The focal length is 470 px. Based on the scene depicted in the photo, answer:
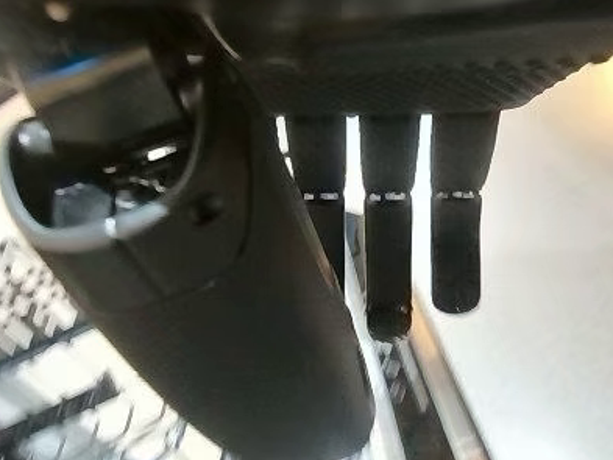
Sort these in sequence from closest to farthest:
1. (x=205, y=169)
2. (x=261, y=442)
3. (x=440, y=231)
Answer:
(x=205, y=169), (x=261, y=442), (x=440, y=231)

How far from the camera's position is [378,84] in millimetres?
78

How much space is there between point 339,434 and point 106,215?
5.3 centimetres

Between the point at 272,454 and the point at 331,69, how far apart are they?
6.1 cm

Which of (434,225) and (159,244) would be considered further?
(434,225)

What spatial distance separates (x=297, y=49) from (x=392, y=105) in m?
0.030

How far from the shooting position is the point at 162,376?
67 millimetres

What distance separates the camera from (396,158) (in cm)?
11.9

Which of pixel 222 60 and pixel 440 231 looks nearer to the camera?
pixel 222 60

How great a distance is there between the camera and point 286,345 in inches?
2.65

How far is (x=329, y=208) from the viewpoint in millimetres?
129

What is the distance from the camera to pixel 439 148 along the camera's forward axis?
0.114 metres

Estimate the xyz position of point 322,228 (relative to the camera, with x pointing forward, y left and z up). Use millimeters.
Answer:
(129, -4, 0)

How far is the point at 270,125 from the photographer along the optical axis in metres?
0.066

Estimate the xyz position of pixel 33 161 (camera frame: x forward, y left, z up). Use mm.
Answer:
(62, 33, 8)

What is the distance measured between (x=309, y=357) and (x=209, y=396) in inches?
0.62

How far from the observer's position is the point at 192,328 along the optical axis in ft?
0.201

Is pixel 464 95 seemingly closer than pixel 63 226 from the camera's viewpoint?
No

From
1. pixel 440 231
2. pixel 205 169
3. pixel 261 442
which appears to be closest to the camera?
pixel 205 169

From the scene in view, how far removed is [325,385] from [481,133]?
68 mm

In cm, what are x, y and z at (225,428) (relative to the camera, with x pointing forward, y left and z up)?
(7.3, 1.3, -3.2)

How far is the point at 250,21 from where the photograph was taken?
0.185ft

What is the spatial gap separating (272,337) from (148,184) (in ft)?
0.083
